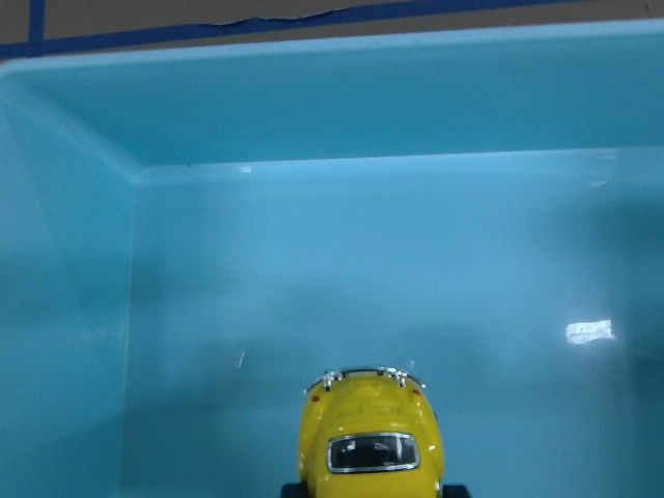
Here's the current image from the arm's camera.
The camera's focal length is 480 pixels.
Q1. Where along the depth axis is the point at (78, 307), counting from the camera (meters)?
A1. 0.225 meters

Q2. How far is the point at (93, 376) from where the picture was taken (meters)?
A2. 0.236 meters

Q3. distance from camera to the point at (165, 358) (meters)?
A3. 0.259 meters

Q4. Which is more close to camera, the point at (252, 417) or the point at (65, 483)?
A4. the point at (65, 483)

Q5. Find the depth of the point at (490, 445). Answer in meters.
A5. 0.240 meters

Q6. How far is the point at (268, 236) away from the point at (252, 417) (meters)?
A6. 0.097 meters

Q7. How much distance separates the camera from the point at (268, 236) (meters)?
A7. 0.263 meters

